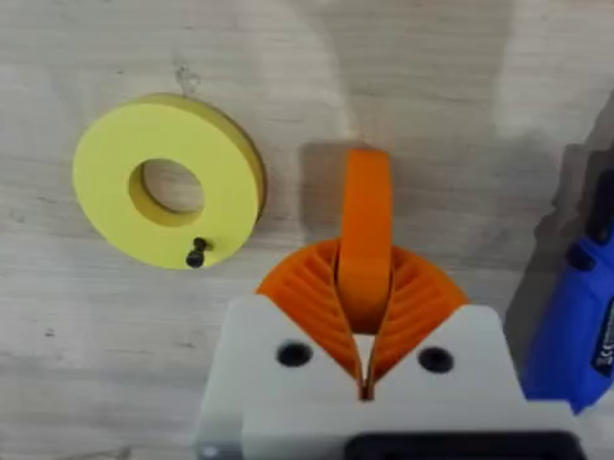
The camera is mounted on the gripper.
estimated depth of the small black screw at (197,251) = 23.9 centimetres
the surface at (564,136) depth (from camera) = 21.3 centimetres
measured depth of the surface at (220,193) = 23.0 centimetres
the surface at (473,148) camera depth = 22.1 centimetres
sensor-to-surface at (181,106) distance = 21.3 centimetres
depth to the surface at (150,225) = 24.4 centimetres
the surface at (26,178) distance to camera = 25.5 centimetres
spatial distance the surface at (26,178) to the small black screw at (197,251) = 9.9 centimetres
